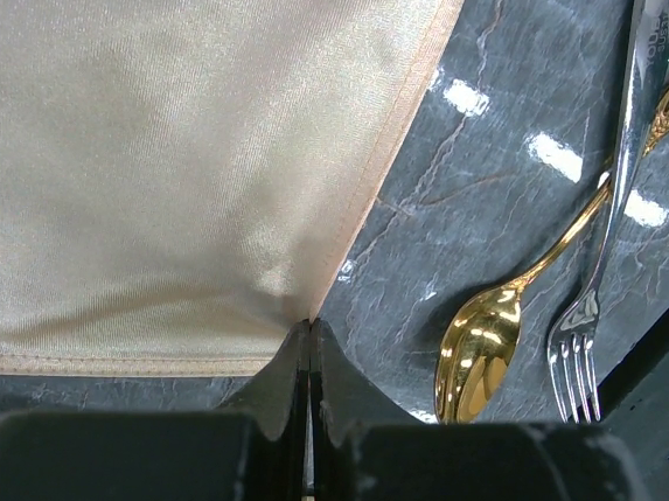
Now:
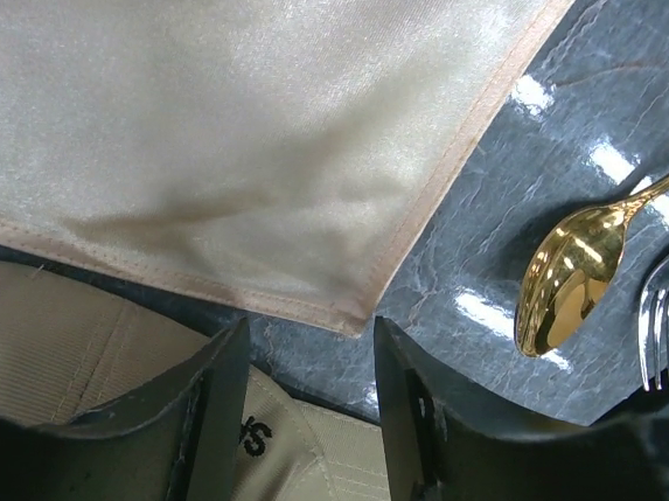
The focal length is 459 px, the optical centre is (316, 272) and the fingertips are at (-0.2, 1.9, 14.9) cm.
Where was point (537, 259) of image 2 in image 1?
[448, 340]
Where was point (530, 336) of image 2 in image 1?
[449, 410]
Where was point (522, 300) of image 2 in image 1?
[438, 378]
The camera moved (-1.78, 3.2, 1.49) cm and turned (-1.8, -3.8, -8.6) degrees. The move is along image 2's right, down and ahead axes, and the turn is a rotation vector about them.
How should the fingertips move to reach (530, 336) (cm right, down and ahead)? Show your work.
Match in image 1: (449, 410)
Lens distortion: small
With the camera's turn undone = (449, 410) rotated by (1.8, 3.8, 8.6) degrees = (460, 418)
Disparity in y = 418 - 336 = 82 px
Pixels from centre = 418 - 272 = 146 px
Depth = (focal length × move down - pixels from centre × move ahead) / disparity = (459 × 3.2 - 146 × 1.49) / 82 = (1468.8 - 217.54) / 82 = 1251.26 / 82 = 15.3 cm
Right of the camera = (x - centre x) × depth / focal length = (530 - 316) × 15.3 / 459 = 7.1 cm
Down from the camera = (y - centre y) × depth / focal length = (336 - 272) × 15.3 / 459 = 2.1 cm
From the fingertips = (right, down, depth) - fingertips = (7.1, 2.1, 15.3) - (-0.2, 1.9, 14.9) = (7.3, 0.2, 0.4) cm
Between the fingers? no
